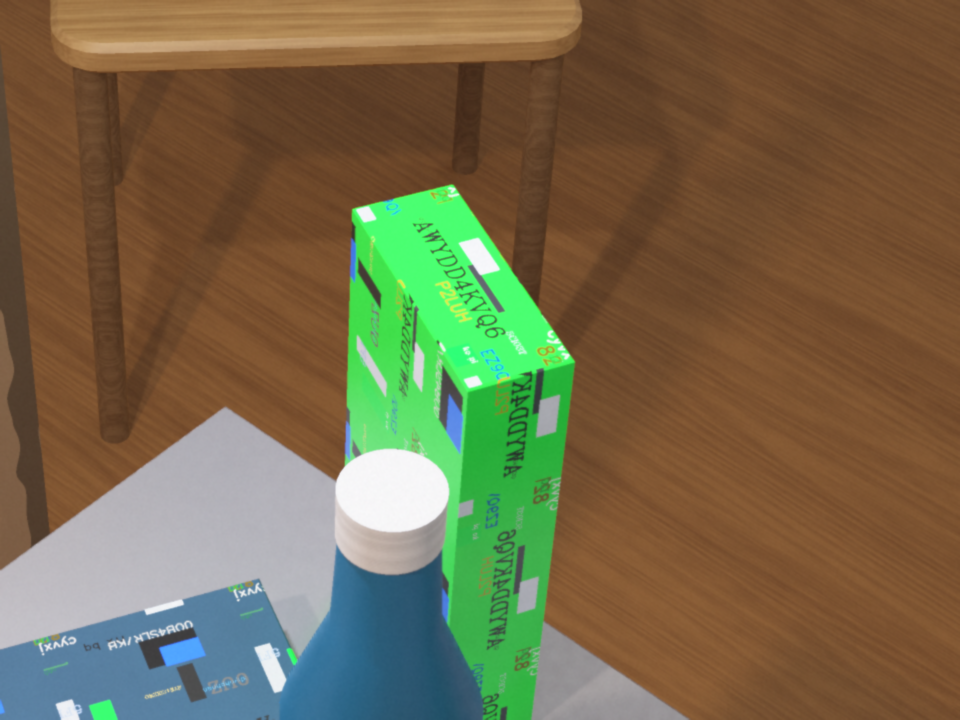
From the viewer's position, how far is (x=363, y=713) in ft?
2.123

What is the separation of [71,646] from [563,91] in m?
1.849

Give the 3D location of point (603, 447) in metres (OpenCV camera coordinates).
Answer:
(0.118, 0.084, 2.206)

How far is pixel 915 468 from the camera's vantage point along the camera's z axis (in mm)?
2211

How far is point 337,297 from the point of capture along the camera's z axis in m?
2.338

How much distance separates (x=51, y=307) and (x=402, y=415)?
1.581 meters

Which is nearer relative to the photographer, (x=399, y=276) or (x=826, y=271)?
(x=399, y=276)

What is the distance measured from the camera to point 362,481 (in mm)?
616

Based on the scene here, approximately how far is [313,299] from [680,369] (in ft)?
1.234

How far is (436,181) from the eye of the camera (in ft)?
8.142

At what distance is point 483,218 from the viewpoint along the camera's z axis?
244.2 cm

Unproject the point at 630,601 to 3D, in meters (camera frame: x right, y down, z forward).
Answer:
(0.135, 0.216, 2.068)

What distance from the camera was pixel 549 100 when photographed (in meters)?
1.955

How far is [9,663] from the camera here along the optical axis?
0.817m

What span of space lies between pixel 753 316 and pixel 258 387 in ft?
1.680

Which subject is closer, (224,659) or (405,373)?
(405,373)
